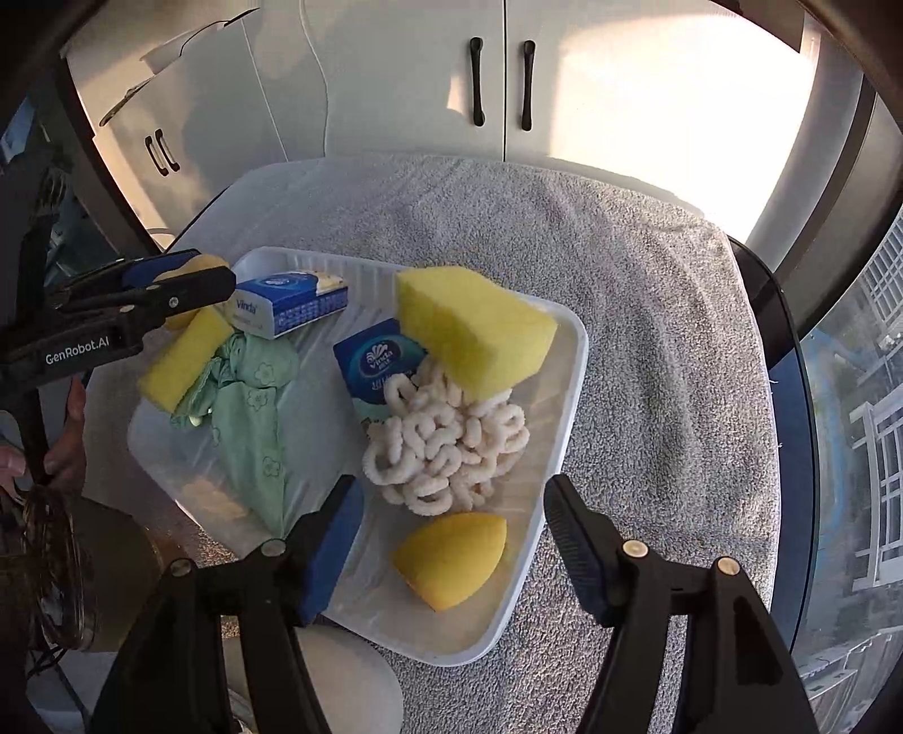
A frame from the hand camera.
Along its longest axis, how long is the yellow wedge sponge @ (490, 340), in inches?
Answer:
2.8 inches
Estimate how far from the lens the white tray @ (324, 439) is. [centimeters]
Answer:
19.1 centimeters
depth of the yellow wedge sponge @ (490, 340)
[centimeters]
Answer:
12.3 centimeters
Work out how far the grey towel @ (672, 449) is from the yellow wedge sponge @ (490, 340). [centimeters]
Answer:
13.8 centimeters
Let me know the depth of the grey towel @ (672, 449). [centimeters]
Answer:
17.3 centimeters
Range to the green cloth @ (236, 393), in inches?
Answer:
6.7 inches
